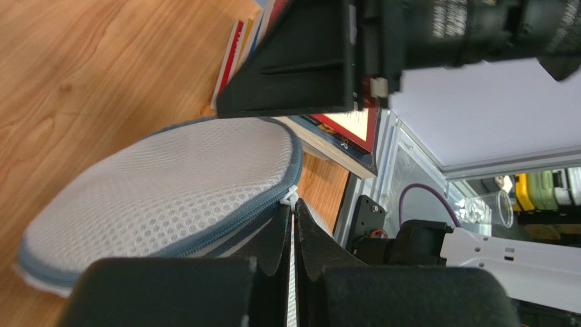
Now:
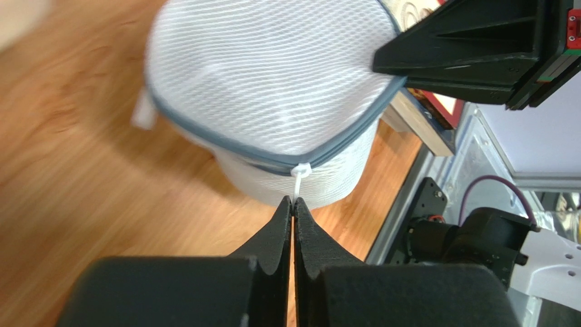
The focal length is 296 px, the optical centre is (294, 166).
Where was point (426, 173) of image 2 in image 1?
[361, 191]
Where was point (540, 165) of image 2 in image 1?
[461, 157]
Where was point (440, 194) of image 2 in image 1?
[377, 208]
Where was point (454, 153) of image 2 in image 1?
[376, 173]
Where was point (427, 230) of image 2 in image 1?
[369, 248]
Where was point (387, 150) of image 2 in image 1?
[318, 180]
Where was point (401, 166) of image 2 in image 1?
[335, 192]
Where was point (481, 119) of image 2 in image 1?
[403, 127]
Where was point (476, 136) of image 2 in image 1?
[401, 143]
